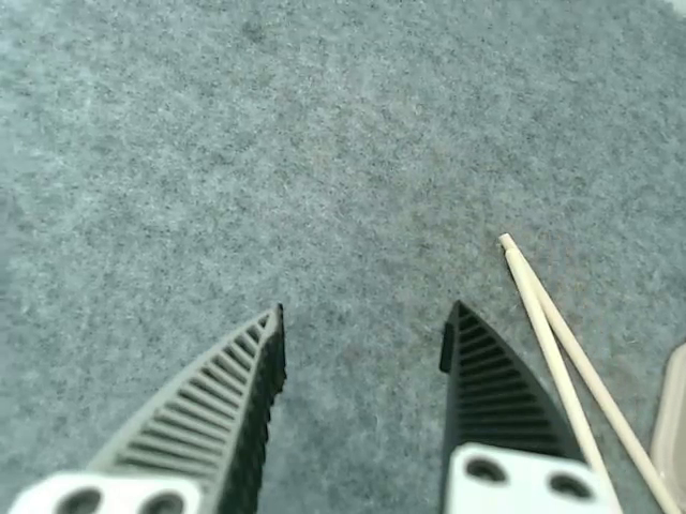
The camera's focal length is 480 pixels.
how far away is point column 522, row 304 from the camera in this shot
Answer in a sentence. Answer: Along the camera's viewing axis, point column 522, row 304 is 187 mm out.
What's the camera's distance to point column 597, row 431? Tell me briefly. Answer: The camera depth at point column 597, row 431 is 178 mm.
As seen in the photo, which lies farther from the camera: point column 556, row 190 or point column 116, row 142? Answer in a sentence. Answer: Measured from the camera, the farther of point column 556, row 190 and point column 116, row 142 is point column 556, row 190.
How far from the camera would you say point column 21, row 25 is? Answer in a sentence. Answer: The camera is separated from point column 21, row 25 by 172 mm.
